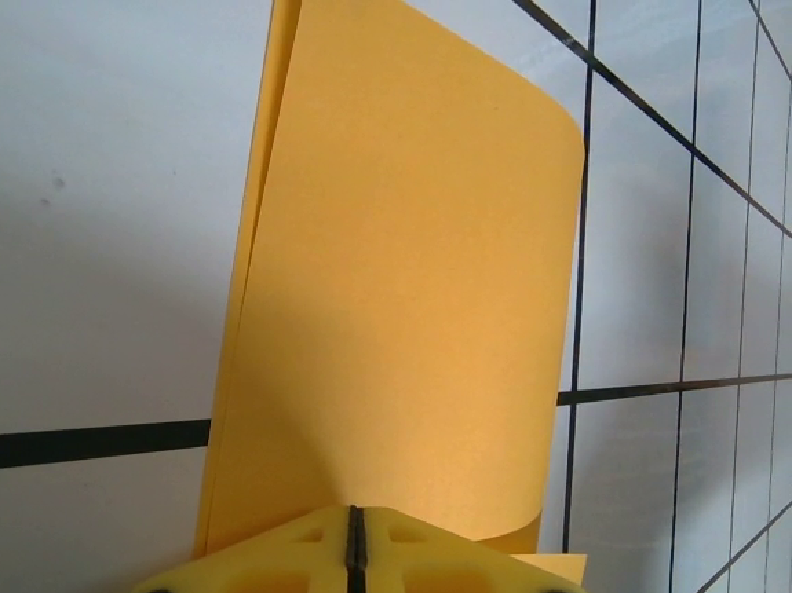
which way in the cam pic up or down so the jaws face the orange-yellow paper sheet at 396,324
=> up
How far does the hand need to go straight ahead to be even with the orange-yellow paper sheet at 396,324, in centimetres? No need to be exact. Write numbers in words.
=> three centimetres
